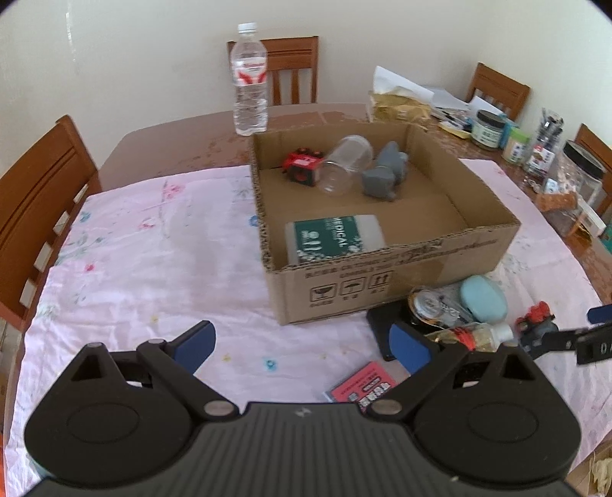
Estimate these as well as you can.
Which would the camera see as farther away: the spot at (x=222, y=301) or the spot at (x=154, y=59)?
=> My answer is the spot at (x=154, y=59).
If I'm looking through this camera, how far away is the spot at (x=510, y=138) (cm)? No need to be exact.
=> That's 46 cm.
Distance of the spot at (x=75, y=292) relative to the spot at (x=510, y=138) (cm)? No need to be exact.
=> Straight line: 80 cm.
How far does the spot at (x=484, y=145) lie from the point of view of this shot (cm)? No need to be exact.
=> About 50 cm from the camera.
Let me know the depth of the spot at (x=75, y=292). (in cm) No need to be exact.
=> Looks like 25 cm.
